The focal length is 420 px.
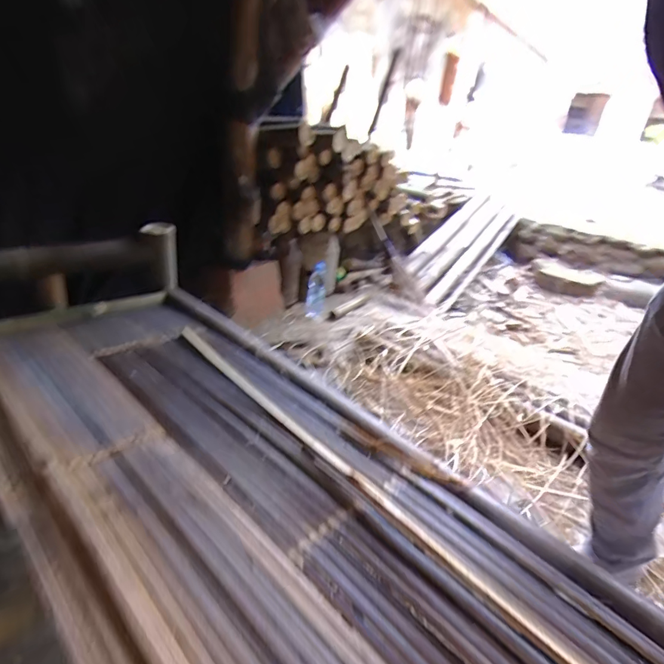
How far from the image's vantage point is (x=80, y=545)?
0.43 metres

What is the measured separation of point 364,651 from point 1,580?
673 mm

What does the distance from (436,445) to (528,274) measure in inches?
73.15

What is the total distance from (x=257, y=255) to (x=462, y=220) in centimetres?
146.8

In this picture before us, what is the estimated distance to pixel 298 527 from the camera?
1.647ft

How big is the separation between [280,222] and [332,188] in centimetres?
23.5

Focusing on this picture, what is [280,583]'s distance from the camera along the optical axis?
17.31 inches

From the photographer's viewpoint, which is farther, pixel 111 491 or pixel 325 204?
pixel 325 204

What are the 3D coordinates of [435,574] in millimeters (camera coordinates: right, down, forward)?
(118, 276, 479)

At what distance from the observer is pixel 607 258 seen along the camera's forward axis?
7.938 ft

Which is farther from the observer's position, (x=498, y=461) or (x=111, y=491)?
(x=498, y=461)

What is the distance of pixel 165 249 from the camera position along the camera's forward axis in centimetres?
101.1

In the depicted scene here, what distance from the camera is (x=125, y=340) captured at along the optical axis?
0.83 m

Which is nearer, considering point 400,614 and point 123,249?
point 400,614

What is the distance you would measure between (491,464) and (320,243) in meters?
1.10

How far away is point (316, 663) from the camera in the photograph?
15.16 inches

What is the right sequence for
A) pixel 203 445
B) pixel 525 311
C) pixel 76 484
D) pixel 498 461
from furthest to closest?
pixel 525 311 > pixel 498 461 > pixel 203 445 > pixel 76 484

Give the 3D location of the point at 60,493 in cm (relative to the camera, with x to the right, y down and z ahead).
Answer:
(-31.2, 18.5, 48.3)

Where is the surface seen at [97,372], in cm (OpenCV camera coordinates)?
(-40.3, 7.0, 72.4)

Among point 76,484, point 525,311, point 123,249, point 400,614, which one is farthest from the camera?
point 525,311

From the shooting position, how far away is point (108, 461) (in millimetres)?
542

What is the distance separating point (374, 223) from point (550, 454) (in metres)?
1.28

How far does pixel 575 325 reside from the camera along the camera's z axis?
6.937 feet
